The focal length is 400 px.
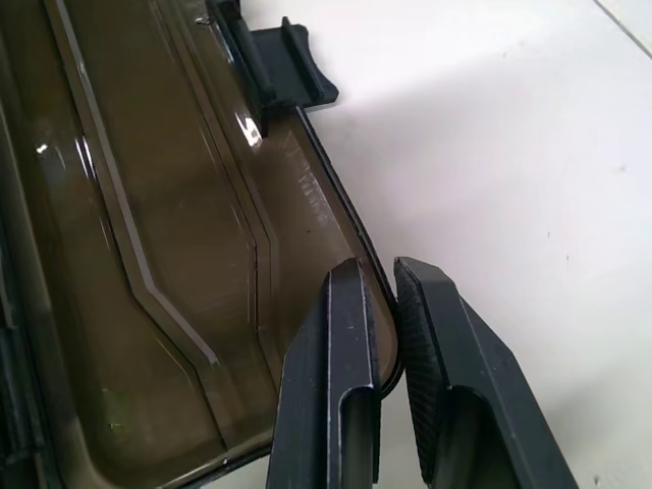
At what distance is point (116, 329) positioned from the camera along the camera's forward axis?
0.10 metres

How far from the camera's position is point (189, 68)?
0.426ft

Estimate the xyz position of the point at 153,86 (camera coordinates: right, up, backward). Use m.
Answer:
(-0.053, 0.050, -0.126)

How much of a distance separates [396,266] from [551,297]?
7.0 centimetres

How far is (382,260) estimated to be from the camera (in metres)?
0.12

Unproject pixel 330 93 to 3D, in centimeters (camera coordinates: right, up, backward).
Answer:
(0.3, 5.1, -13.7)

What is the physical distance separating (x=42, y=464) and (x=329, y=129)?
0.376 ft

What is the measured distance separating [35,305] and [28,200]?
0.099ft

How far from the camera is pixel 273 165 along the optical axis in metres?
0.12

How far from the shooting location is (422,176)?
0.14 meters

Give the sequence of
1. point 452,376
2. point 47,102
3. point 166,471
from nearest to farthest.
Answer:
point 452,376 < point 166,471 < point 47,102

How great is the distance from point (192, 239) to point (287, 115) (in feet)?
0.15

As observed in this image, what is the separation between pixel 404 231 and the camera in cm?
12.5

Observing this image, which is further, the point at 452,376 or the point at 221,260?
the point at 221,260

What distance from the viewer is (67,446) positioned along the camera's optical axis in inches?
3.43

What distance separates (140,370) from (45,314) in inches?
1.06

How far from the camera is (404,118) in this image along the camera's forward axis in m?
0.15

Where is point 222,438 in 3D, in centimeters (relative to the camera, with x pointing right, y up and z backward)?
(-2.2, -4.4, -9.0)

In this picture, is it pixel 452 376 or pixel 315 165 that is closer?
pixel 452 376

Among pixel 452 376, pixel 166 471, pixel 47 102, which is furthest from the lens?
pixel 47 102

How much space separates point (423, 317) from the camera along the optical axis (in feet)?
0.23

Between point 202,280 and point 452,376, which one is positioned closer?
point 452,376

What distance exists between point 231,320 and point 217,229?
0.085 ft
